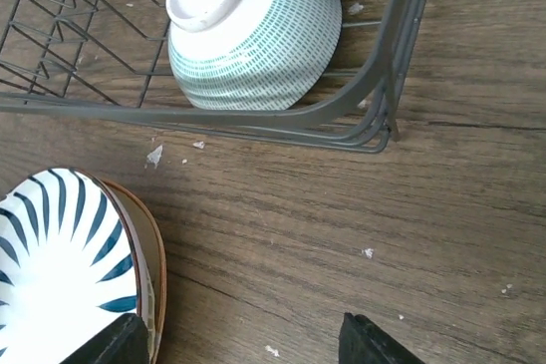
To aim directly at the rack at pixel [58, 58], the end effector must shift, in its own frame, up.
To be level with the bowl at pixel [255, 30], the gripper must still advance 14.1 cm.
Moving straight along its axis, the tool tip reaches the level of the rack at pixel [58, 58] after 34.8 cm.
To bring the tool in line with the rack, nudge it left.
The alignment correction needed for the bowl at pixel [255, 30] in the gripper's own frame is 0.6 cm right and 6.5 cm up.
